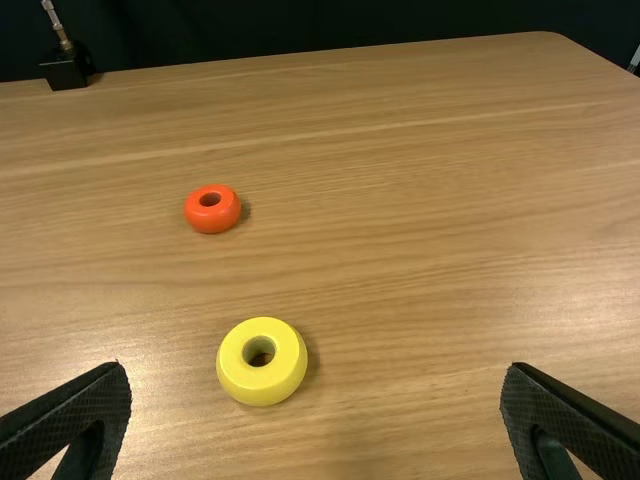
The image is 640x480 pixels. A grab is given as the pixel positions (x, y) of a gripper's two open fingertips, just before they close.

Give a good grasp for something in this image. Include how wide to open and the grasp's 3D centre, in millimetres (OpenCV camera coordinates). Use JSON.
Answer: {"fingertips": [[174, 225], [254, 204]], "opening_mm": 65, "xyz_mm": [-79, -22, 310]}

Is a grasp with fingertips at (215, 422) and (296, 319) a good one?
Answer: Yes

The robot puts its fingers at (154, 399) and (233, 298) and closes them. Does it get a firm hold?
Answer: No

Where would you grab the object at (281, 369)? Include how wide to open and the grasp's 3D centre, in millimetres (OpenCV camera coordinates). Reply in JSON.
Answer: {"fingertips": [[201, 390], [324, 349]], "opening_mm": 71, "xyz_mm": [-27, 71, 215]}

